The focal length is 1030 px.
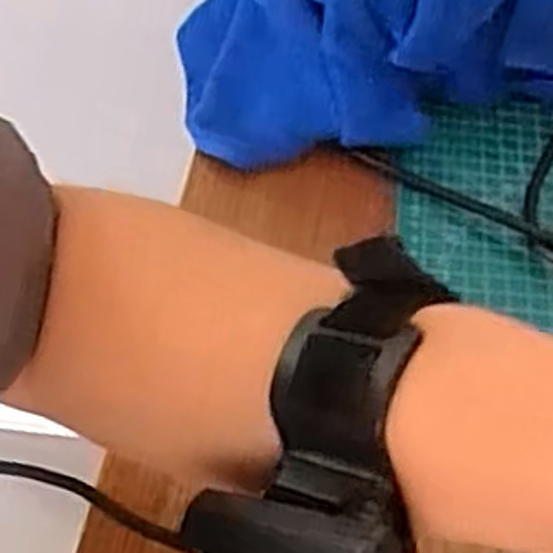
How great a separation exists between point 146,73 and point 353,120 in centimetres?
29.0

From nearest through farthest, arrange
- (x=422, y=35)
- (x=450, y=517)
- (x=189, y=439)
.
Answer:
(x=450, y=517) < (x=189, y=439) < (x=422, y=35)

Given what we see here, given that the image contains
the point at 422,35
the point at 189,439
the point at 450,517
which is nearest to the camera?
the point at 450,517

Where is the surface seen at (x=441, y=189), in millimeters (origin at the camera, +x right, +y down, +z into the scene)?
(87, -45, 554)

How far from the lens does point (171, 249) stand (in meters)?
0.323

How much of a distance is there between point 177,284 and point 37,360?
0.204ft

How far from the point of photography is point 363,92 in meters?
0.557

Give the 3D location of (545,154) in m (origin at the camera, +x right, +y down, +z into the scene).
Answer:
(0.146, -0.066, 0.577)

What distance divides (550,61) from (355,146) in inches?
4.64

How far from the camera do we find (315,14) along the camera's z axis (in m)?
0.553

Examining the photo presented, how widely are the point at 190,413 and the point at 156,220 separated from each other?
0.069 metres

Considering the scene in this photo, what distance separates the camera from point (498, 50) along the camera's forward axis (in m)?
0.567

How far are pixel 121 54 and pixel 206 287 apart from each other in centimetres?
52.9

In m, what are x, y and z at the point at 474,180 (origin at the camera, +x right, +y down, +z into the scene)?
(0.104, -0.050, 0.559)

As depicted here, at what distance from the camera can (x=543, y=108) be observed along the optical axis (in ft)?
1.920

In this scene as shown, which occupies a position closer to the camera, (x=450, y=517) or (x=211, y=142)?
(x=450, y=517)

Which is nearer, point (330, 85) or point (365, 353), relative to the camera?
point (365, 353)

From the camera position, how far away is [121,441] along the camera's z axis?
33.3 cm

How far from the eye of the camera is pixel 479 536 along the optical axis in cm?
26.8

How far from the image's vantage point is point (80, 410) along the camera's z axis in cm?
33.8

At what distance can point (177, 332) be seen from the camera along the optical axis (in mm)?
303

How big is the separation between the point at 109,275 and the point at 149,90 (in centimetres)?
50.8

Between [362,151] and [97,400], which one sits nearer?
[97,400]
